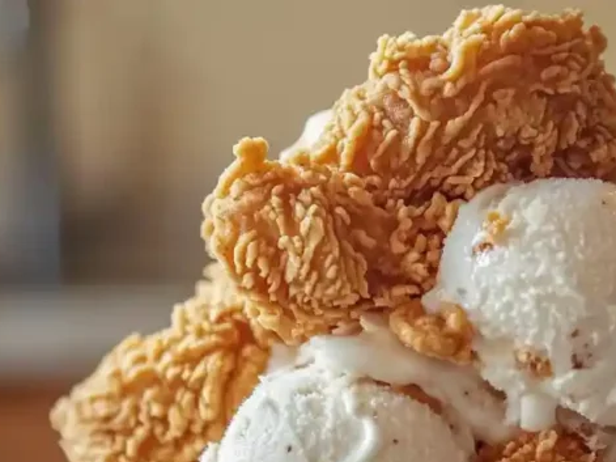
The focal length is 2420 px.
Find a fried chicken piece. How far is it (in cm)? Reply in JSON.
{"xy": [411, 164], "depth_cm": 42.2}
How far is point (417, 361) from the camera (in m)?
0.420
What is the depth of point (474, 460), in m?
0.421
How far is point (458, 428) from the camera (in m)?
0.421
